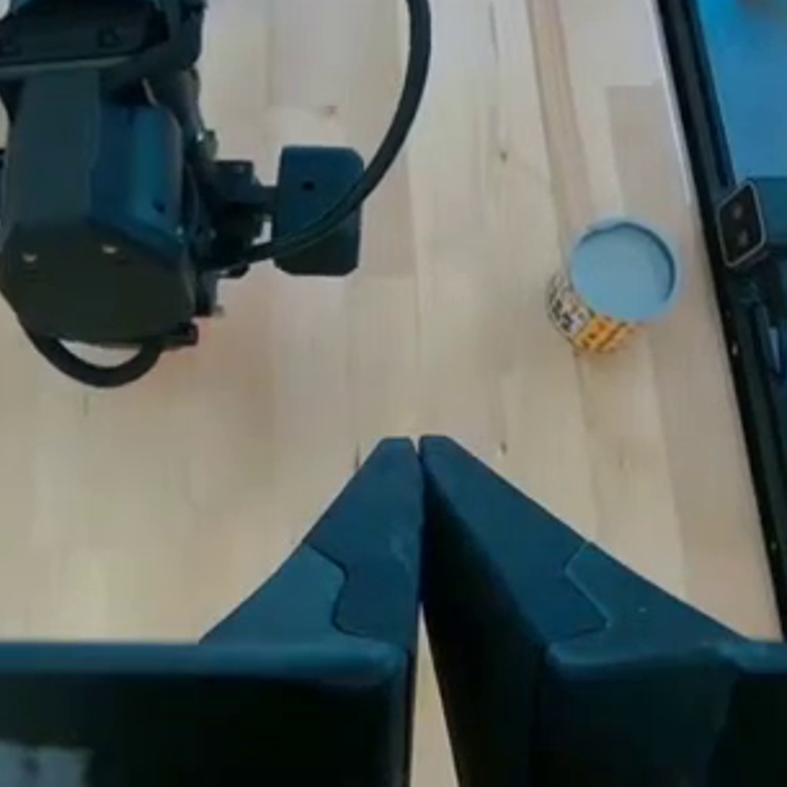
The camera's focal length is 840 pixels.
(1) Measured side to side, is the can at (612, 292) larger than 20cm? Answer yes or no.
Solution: No.
